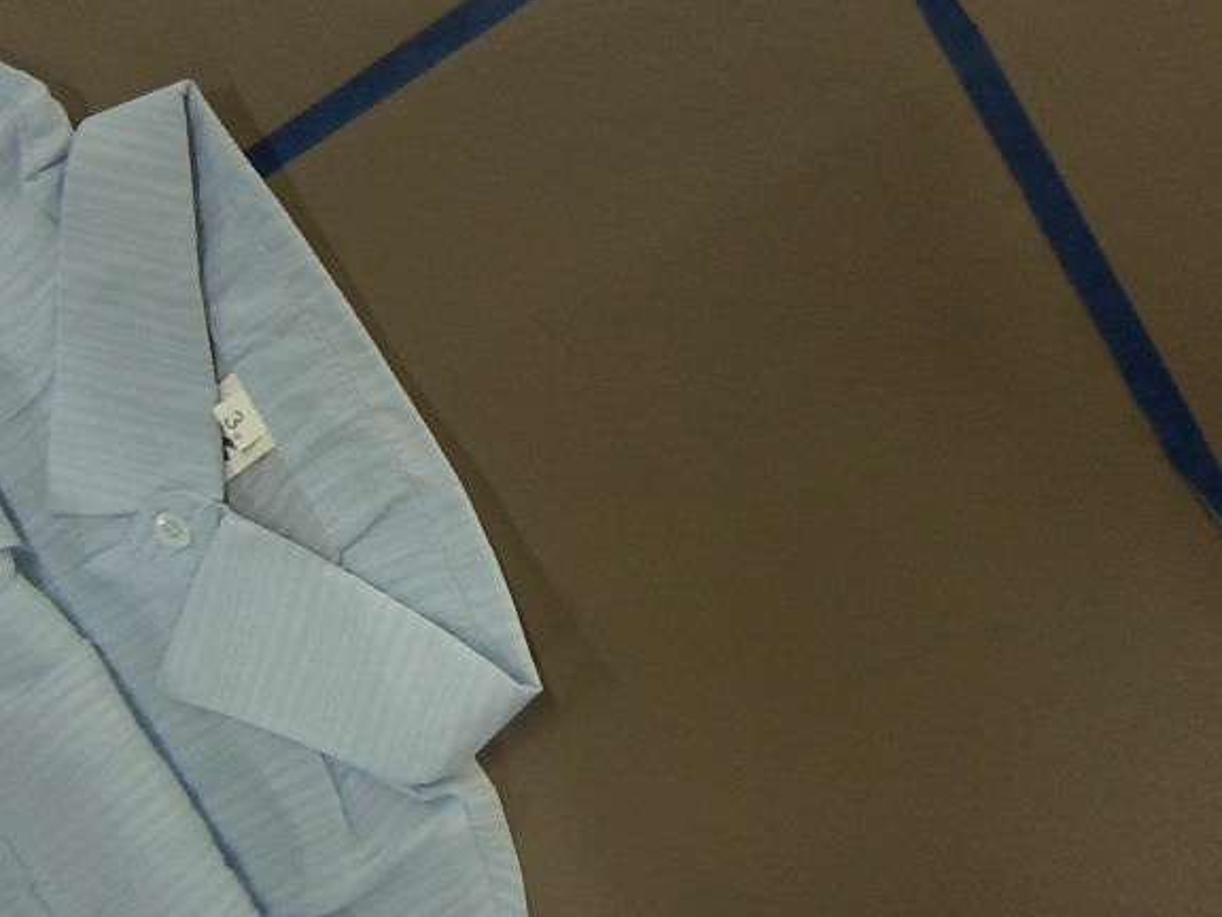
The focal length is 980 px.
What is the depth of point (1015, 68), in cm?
24.4
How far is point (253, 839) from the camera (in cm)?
30.0
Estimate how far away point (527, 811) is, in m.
0.29
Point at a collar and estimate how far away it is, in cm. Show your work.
Location: (134, 387)
Edge pixels: (108, 110), (137, 506)
Apparent size = √((137 - 108)² + (506 - 110)²) = 397 px
Real size ≈ 11.8 cm
Depth = focal length × real size / apparent size = 980 × 11.8 / 397 = 29.1 cm
